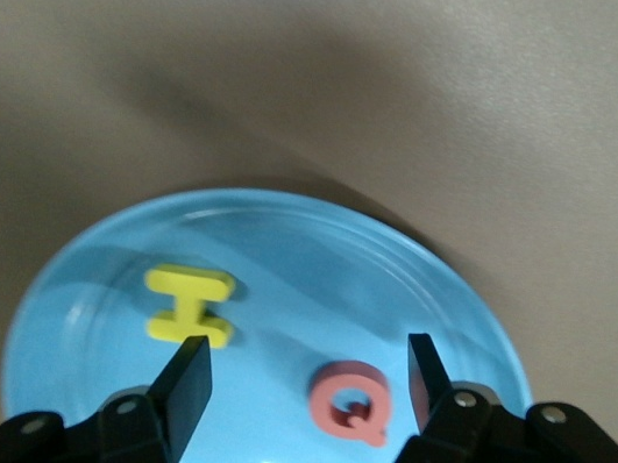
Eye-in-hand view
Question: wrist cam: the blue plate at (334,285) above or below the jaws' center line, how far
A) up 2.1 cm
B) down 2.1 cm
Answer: A

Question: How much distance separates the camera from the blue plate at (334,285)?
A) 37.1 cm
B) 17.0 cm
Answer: B

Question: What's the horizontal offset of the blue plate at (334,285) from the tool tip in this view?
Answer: Right 0.9 cm

